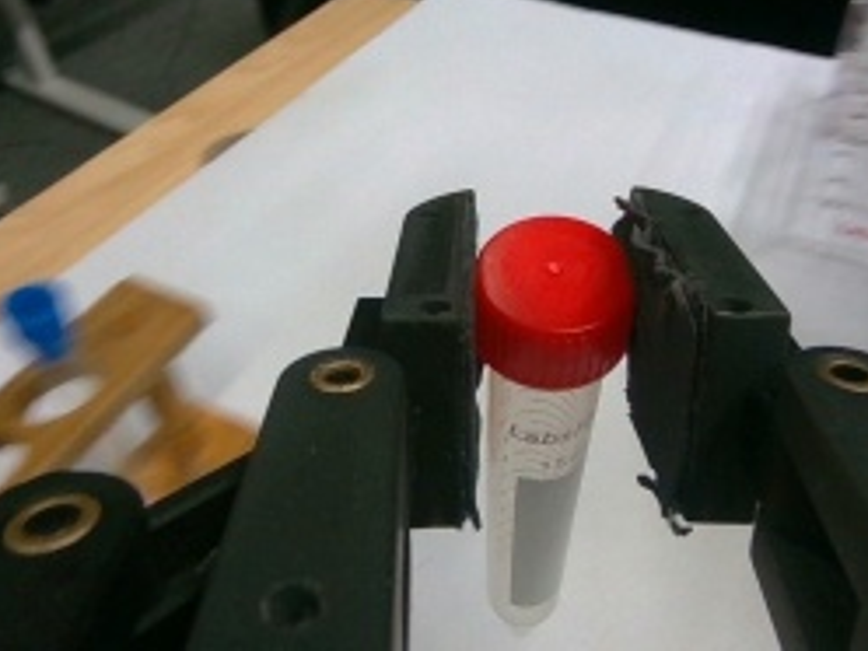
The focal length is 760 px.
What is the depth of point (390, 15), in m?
0.64
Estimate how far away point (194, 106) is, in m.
0.54
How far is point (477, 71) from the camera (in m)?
0.53
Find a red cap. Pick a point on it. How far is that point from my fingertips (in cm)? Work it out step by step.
Where the fingertips would meet: at (543, 282), depth ~ 11.4 cm
Red cap: at (554, 288), depth ~ 9.2 cm
Ahead = object depth - fingertip depth = 9.2 - 11.4 = -2.2 cm
Right of the fingertips ~ 0.0 cm
Down from the fingertips ~ -0.1 cm
Straight-line distance = sqrt(ahead**2 + right**2 + down**2) = sqrt((-2.2)**2 + 0.0**2 + (-0.1)**2) = 2.2 cm
